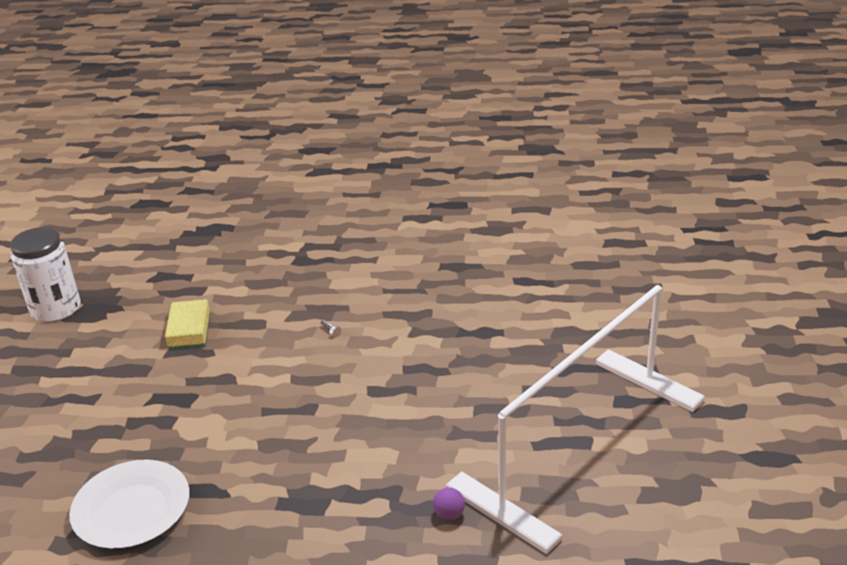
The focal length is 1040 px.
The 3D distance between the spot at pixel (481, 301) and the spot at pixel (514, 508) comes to 1.5 feet.
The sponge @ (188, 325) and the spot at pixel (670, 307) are 2.5 feet apart.
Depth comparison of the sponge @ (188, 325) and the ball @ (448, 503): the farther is the sponge.
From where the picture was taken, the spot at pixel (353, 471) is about 4.4 feet away.
